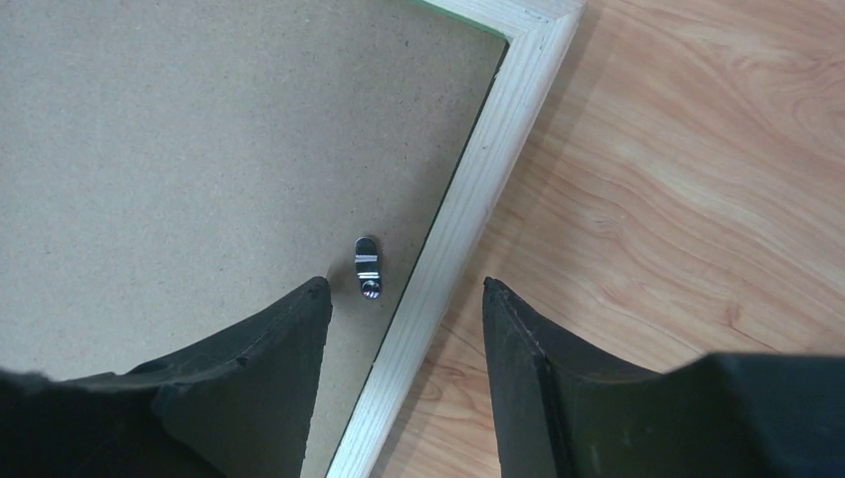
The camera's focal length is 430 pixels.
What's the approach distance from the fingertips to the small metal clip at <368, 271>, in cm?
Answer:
0.6 cm
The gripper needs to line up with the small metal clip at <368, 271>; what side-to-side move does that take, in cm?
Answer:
left by 1.2 cm
